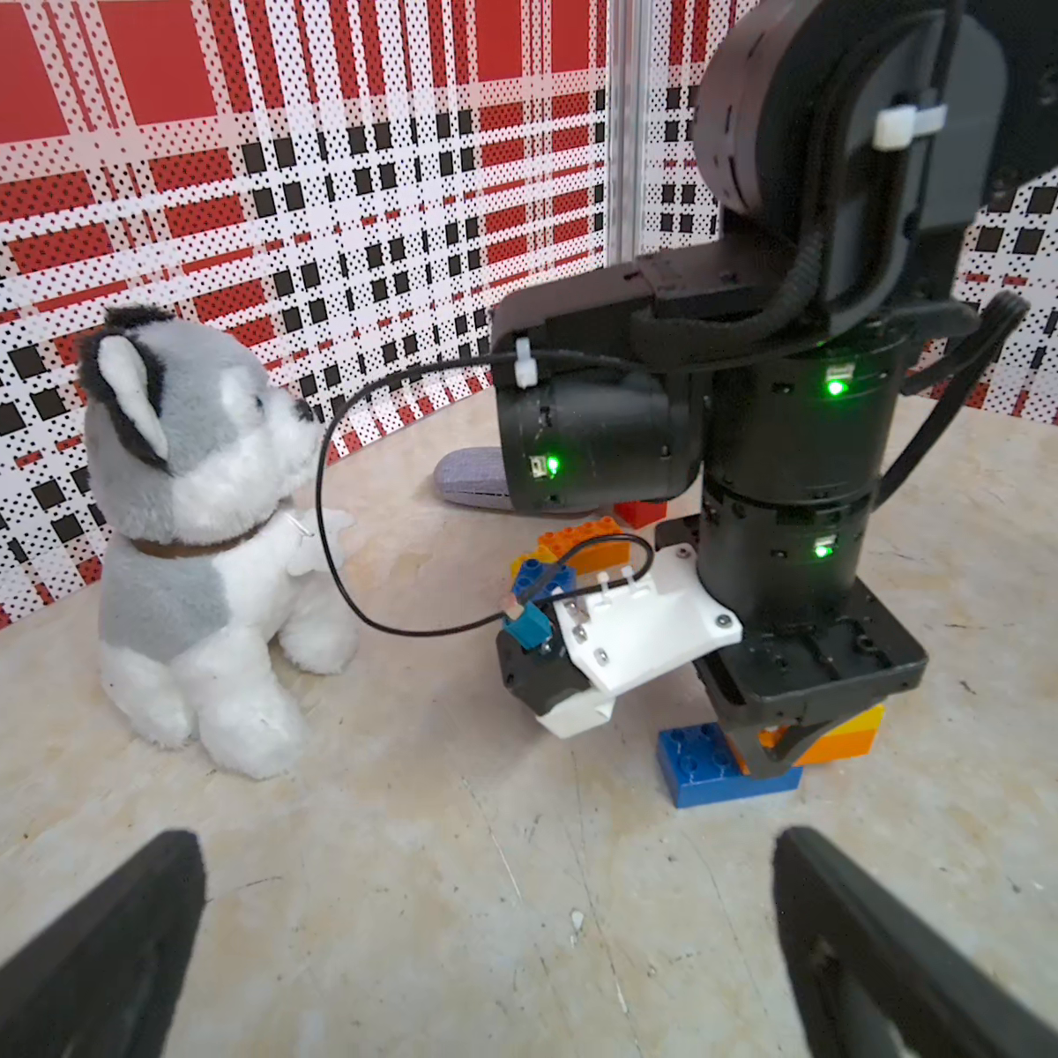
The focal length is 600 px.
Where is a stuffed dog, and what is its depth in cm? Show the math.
Location: (204, 443)
Edges: (207, 327), (236, 770)
Size in pixels = √((236 - 207)² + (770 - 327)²) = 444 px
True size ≈ 22.3 cm
Depth = focal length × true size / size in pixels = 600 × 22.3 / 444 = 30.1 cm
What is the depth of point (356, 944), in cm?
27.0
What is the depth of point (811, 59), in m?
0.134
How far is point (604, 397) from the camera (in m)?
0.180
